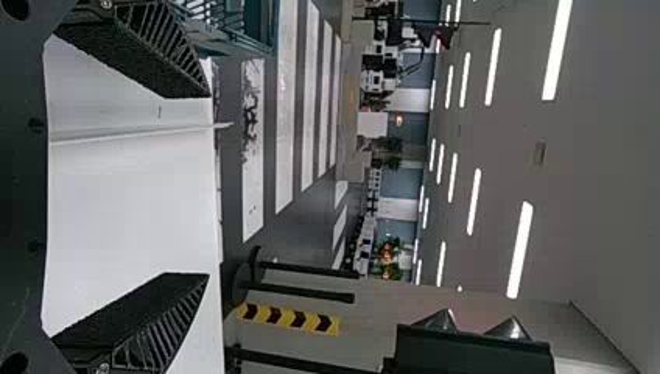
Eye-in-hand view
Question: how far away is pixel (x=489, y=310) from the camera in this shot
Answer: Roughly 2.69 meters.

Question: how far away is pixel (x=512, y=122) from the camera in this shot
Answer: Roughly 4.65 meters.

Question: how far away is pixel (x=89, y=211) from the camera in this shot
Answer: Roughly 0.36 meters.

Question: how far away is pixel (x=463, y=315) from the camera in this shot
Answer: Roughly 2.61 meters.

